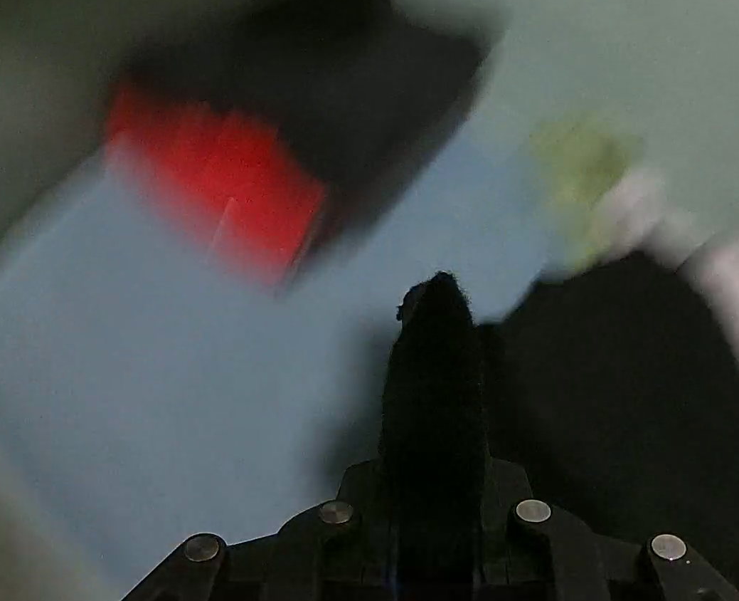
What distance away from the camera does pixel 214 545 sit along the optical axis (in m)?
0.071

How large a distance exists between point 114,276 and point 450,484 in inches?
11.81

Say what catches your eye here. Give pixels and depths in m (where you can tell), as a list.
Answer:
- blue mat (153, 367): 0.266 m
- black garment (636, 410)
- red box (218, 182)
- green cloth (580, 168): 0.474 m

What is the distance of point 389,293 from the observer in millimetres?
352

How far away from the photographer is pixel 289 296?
12.74 inches

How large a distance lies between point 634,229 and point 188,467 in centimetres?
49.2

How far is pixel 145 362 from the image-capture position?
266 mm

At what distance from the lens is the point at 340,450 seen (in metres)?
0.278

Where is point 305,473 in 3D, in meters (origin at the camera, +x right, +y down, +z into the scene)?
(-0.044, 0.110, 0.264)

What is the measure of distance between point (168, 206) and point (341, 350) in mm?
186

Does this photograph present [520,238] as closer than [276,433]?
No

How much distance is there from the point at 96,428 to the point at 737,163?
712 millimetres

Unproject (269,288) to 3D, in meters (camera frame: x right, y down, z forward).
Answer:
(-0.075, -0.009, 0.321)

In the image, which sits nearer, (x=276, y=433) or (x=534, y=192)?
(x=276, y=433)

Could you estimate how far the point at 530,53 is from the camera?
0.468 m

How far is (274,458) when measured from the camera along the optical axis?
0.862 feet

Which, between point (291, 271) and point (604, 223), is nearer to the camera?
point (291, 271)

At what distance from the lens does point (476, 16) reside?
47.2 cm
